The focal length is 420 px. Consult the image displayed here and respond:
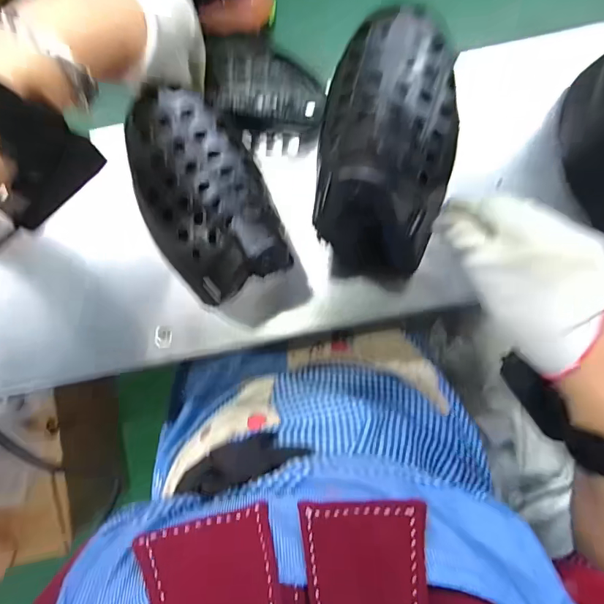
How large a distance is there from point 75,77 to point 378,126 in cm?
16.3

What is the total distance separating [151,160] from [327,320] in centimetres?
23.3

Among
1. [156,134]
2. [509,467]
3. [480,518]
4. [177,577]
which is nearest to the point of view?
[177,577]

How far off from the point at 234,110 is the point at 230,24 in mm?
81

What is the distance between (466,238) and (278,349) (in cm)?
31.9

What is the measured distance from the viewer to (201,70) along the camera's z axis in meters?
0.340

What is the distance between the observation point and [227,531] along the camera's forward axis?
0.690 ft

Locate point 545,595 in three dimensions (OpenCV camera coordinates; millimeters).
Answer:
(116, 140, 203)

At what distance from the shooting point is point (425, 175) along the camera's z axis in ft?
0.823

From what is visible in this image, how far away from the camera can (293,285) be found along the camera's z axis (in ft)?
1.336

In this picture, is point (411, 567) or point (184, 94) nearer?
point (411, 567)

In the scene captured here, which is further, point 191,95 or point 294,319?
point 294,319

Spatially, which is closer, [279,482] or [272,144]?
[279,482]

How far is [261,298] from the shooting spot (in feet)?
1.316

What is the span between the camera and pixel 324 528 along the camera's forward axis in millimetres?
216

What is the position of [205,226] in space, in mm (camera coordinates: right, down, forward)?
(-61, -48, 268)

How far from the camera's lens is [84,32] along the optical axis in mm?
222

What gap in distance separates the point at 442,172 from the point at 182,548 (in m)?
0.249

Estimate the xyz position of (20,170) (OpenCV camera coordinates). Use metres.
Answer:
(-0.149, -0.069, 0.224)

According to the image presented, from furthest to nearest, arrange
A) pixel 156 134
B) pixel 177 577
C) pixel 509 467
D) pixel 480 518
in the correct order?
1. pixel 509 467
2. pixel 156 134
3. pixel 480 518
4. pixel 177 577

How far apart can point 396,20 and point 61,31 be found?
0.185 metres

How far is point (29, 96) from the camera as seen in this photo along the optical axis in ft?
0.692

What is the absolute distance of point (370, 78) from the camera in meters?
0.248
